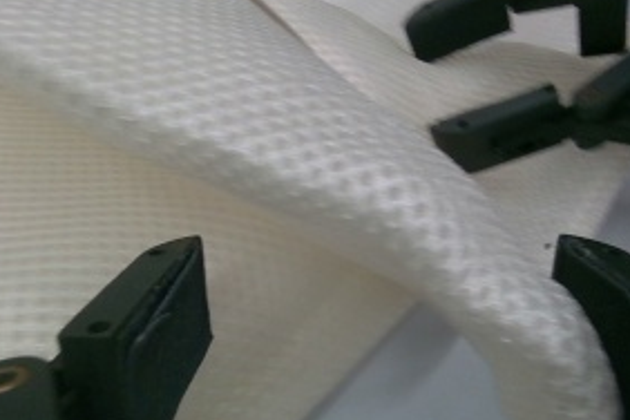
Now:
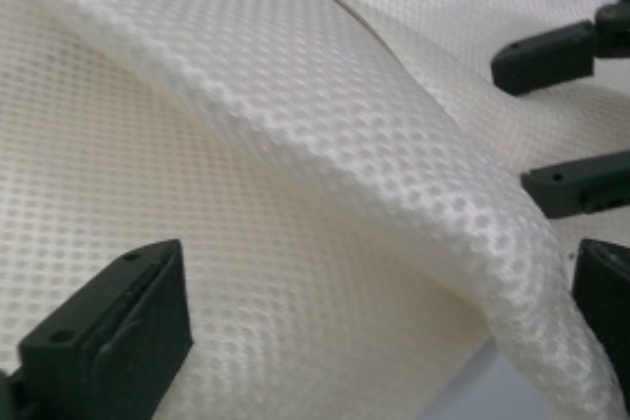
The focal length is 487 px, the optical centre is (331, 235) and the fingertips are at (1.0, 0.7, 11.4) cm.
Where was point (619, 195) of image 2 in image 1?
[529, 137]
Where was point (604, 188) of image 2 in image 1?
[514, 133]
